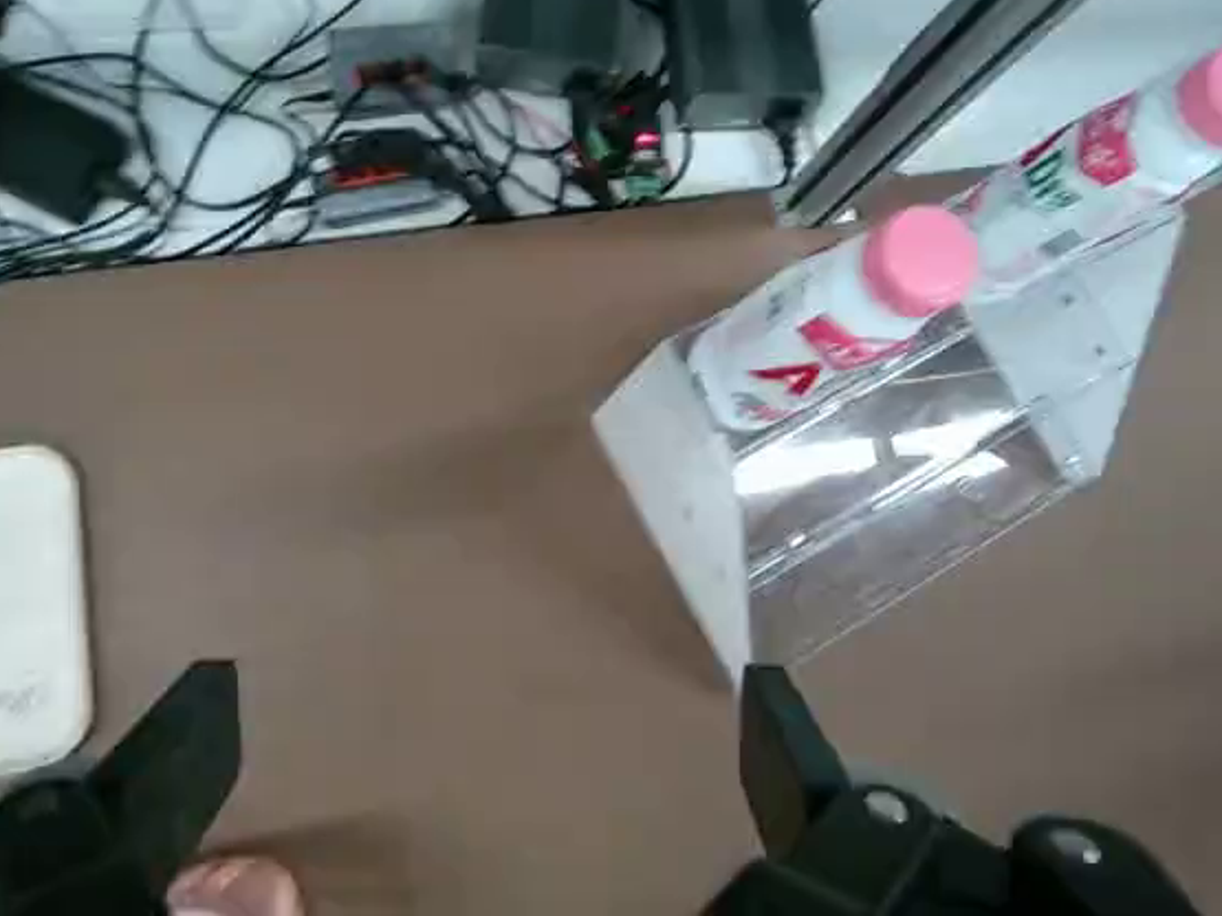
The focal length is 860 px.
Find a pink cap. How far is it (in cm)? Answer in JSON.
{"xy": [921, 254], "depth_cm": 31.1}
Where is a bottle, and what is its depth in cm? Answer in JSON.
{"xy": [853, 304], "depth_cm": 33.2}
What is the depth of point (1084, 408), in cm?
67.0
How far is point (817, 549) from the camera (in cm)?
65.5
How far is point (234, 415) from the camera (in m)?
0.65
